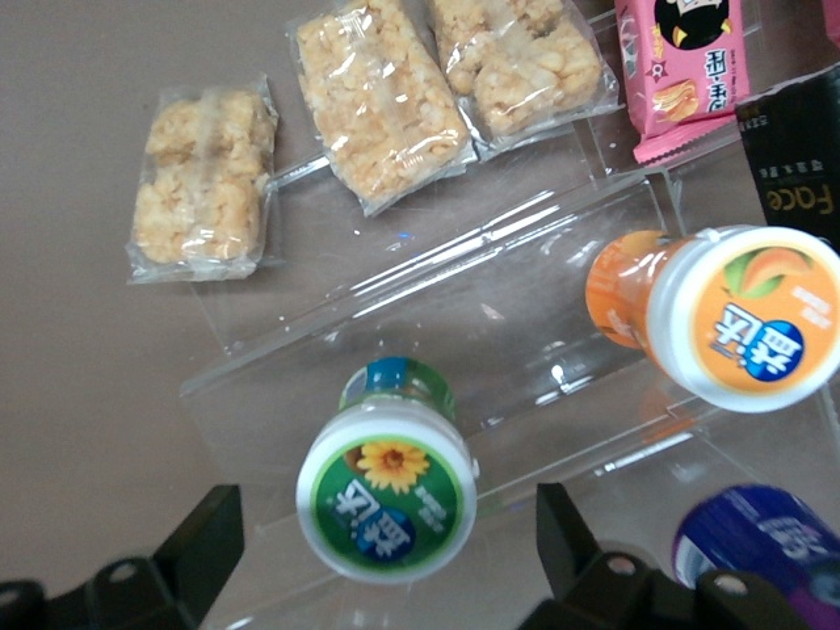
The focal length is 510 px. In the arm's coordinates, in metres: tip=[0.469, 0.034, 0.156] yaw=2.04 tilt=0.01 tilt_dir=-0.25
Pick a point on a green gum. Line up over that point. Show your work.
Green gum: pixel (386, 487)
Spot straight below the gripper: (394, 489)
Offset right in the picture ≈ -0.002 m
Offset up in the picture ≈ 0.003 m
Picture right, in the arm's axes = (cos(yaw), sin(yaw)) = (cos(2.04), sin(2.04)) = (-0.452, 0.892)
Picture up, in the arm's axes = (-sin(yaw), cos(yaw)) = (-0.892, -0.452)
Move = offset right × picture right + offset up × picture up = -0.002 × (-0.452, 0.892) + 0.003 × (-0.892, -0.452) = (-0.002, -0.003) m
Goal = tip + move = (0.469, 0.034) + (-0.002, -0.003) = (0.467, 0.031) m
Length of the move = √((-0.002)² + (-0.003)²) = 0.004 m
Already lined up (within 0.02 m)? 0.004 < 0.02, so yes
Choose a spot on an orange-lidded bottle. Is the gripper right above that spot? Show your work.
Orange-lidded bottle: pixel (717, 315)
Spot straight below the gripper: (394, 489)
Offset right in the picture ≈ 0.093 m
Offset up in the picture ≈ 0.054 m
Picture right, in the arm's axes = (cos(yaw), sin(yaw)) = (cos(2.04), sin(2.04)) = (-0.452, 0.892)
Picture up, in the arm's axes = (-sin(yaw), cos(yaw)) = (-0.892, -0.452)
Move = offset right × picture right + offset up × picture up = 0.093 × (-0.452, 0.892) + 0.054 × (-0.892, -0.452) = (-0.090, 0.059) m
Goal = tip + move = (0.469, 0.034) + (-0.090, 0.059) = (0.379, 0.093) m
Length of the move = √((-0.090)² + 0.059²) = 0.108 m
Lined up (within 0.02 m)? 0.108 ≥ 0.02, so no
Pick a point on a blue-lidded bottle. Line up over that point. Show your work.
Blue-lidded bottle: pixel (760, 542)
Spot straight below the gripper: (394, 489)
Offset right in the picture ≈ 0.108 m
Offset up in the picture ≈ -0.013 m
Picture right, in the arm's axes = (cos(yaw), sin(yaw)) = (cos(2.04), sin(2.04)) = (-0.452, 0.892)
Picture up, in the arm's axes = (-sin(yaw), cos(yaw)) = (-0.892, -0.452)
Move = offset right × picture right + offset up × picture up = 0.108 × (-0.452, 0.892) + (-0.013) × (-0.892, -0.452) = (-0.037, 0.102) m
Goal = tip + move = (0.469, 0.034) + (-0.037, 0.102) = (0.432, 0.136) m
Length of the move = √((-0.037)² + 0.102²) = 0.109 m
Already lined up (within 0.02 m)? 0.109 ≥ 0.02, so no
